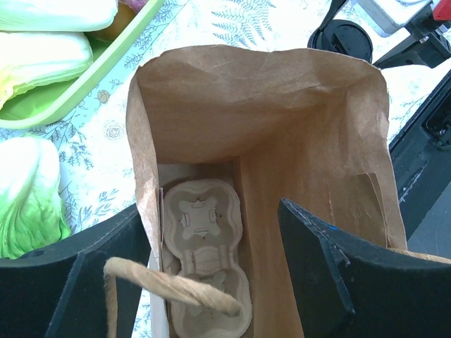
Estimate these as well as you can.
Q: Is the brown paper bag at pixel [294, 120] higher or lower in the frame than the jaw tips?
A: In the frame, the brown paper bag at pixel [294, 120] appears higher than the jaw tips.
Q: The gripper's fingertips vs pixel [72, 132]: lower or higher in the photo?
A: In the photo, the gripper's fingertips appear lower than pixel [72, 132].
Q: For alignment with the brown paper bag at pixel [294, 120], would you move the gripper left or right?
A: I'm going with right.
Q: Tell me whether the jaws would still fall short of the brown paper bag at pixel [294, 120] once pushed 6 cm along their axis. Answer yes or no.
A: Yes
